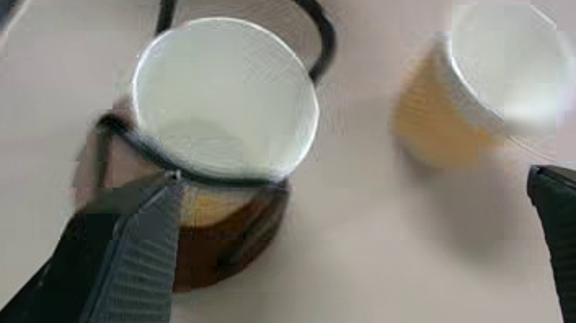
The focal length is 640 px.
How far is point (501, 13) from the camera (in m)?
0.335
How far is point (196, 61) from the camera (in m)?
0.258
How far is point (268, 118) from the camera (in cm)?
26.7
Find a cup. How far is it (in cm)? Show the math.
Location: (496, 80)
Edges: (442, 167), (543, 15)
Size in pixels = √((543 - 442)² + (167 - 15)²) = 182 px
True size ≈ 9.7 cm
Distance = focal length · true size / size in pixels = 640 · 9.7 / 182 = 34.1 cm
